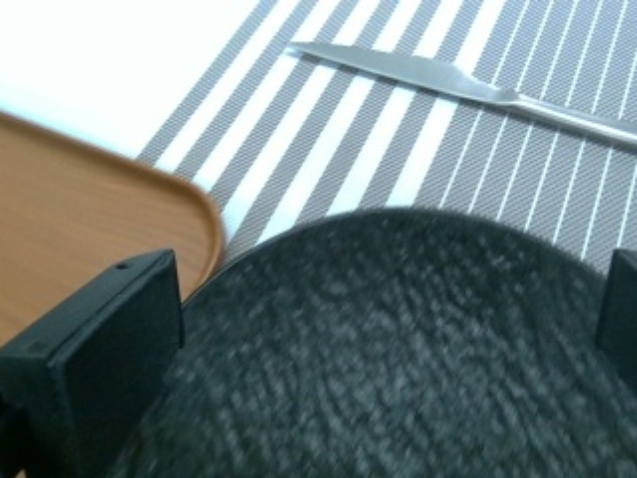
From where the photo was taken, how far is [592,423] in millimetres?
136

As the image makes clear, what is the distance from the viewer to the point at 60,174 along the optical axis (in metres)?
0.221

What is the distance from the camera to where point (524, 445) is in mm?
138

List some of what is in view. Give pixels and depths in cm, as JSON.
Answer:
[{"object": "table knife", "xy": [568, 118], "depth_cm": 19.9}]

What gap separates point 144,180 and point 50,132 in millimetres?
58

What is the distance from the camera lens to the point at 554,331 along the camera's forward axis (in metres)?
0.147

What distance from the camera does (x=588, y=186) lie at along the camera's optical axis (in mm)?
189

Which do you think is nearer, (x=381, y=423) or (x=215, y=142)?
(x=381, y=423)

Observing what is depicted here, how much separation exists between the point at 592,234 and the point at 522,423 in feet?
0.299

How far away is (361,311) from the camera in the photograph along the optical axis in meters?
0.161

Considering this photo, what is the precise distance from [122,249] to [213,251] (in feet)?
0.143

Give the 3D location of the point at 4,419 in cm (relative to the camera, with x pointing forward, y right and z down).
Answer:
(5.8, -4.0, 2.3)

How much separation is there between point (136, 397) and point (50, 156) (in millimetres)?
195

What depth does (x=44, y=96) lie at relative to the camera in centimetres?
24.4

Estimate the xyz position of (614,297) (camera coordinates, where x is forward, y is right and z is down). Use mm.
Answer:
(83, 60, 12)

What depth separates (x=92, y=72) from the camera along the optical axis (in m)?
0.248

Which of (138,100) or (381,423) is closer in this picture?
(381,423)

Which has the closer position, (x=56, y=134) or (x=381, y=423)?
(x=381, y=423)
